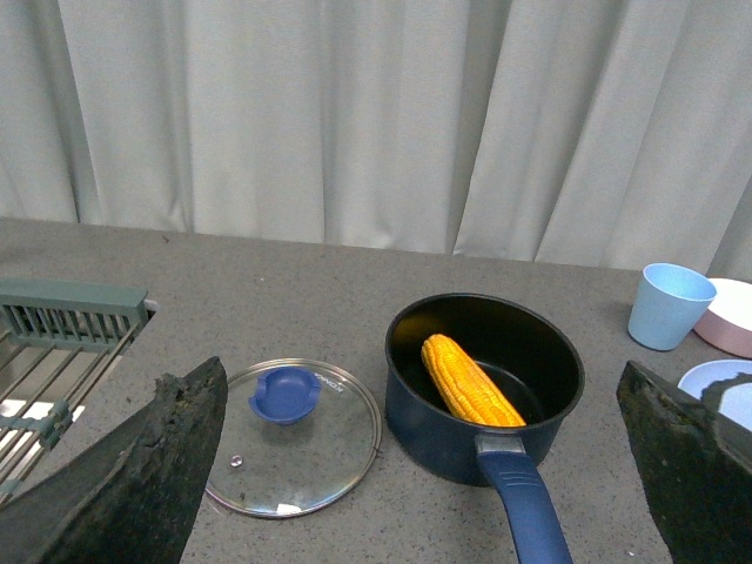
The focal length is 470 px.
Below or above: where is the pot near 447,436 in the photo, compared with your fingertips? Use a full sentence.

The pot near 447,436 appears below the fingertips in the photo.

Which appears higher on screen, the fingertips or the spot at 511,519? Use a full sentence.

In the image, the fingertips appear higher than the spot at 511,519.

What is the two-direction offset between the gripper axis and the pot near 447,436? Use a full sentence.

Aligning the claw with the pot near 447,436 in the gripper's own frame takes 2 inches to the right and 8 inches down.

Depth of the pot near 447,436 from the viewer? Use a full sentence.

The estimated depth of the pot near 447,436 from the camera is 14 inches.

